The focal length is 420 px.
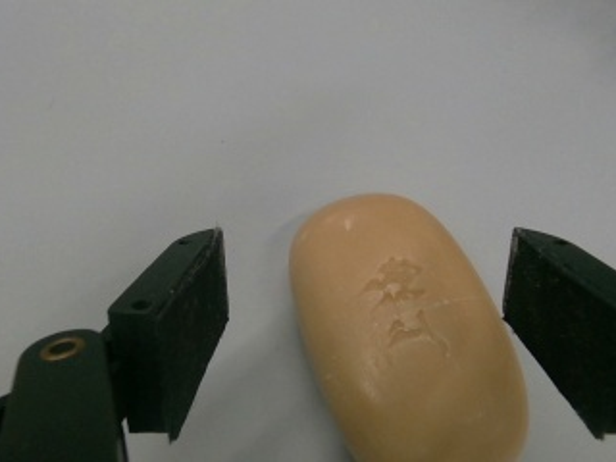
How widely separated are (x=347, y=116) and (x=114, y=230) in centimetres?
10.7

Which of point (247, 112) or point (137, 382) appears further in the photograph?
point (247, 112)

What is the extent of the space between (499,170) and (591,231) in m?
0.042

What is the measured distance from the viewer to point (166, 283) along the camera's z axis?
0.075 metres

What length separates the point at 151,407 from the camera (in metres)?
0.069

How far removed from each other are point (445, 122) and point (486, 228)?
0.055m

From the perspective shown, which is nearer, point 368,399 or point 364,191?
point 368,399

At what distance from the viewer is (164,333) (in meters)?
0.068

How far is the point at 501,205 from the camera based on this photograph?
6.42 inches

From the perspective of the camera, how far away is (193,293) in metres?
0.080

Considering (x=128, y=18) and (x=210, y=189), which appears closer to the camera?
(x=210, y=189)

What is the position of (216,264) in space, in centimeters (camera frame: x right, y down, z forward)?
(-2.0, 0.7, 9.2)

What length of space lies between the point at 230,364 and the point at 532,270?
0.301 feet

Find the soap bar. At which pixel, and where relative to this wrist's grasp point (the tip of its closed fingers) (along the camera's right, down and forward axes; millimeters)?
(409, 326), offset (14, 19, 0)

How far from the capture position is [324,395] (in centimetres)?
11.5

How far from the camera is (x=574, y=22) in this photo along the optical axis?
8.76 inches

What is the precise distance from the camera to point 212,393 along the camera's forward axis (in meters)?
0.128

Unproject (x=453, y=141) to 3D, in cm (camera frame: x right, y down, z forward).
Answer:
(6.3, -3.9, 17.9)
